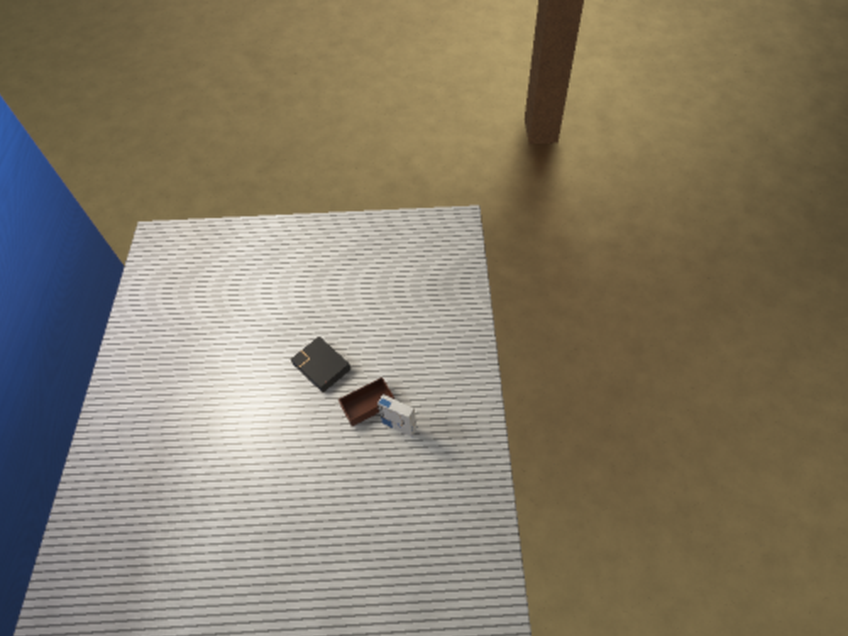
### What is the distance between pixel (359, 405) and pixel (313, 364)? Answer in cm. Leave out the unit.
9.4

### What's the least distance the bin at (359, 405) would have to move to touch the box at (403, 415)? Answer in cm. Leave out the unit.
0.9

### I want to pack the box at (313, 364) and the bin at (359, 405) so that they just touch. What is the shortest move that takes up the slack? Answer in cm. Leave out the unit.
3.4

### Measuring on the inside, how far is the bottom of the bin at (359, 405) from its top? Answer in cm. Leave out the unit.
2.0

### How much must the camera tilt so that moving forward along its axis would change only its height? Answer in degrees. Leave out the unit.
34

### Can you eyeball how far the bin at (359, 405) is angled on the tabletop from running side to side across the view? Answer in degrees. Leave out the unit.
29

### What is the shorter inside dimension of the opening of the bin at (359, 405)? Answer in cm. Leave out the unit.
3.6

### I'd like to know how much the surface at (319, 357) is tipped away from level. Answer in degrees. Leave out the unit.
0

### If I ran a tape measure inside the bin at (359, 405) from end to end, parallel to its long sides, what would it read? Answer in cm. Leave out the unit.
6.9

